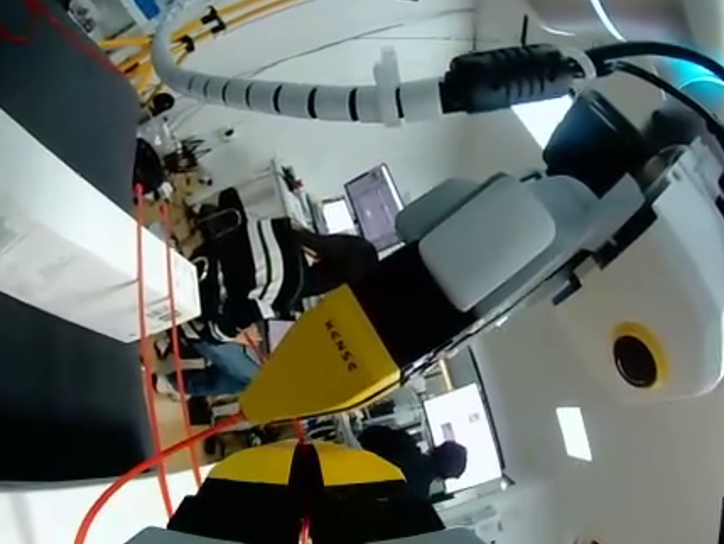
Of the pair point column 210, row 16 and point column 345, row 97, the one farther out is point column 210, row 16.
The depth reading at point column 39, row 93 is 25 centimeters.
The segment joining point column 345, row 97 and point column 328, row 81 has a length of 283 centimeters.
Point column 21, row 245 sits 16 centimeters from the camera.
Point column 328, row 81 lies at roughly 250 centimeters from the camera.
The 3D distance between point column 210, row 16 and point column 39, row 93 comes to 139 centimeters.
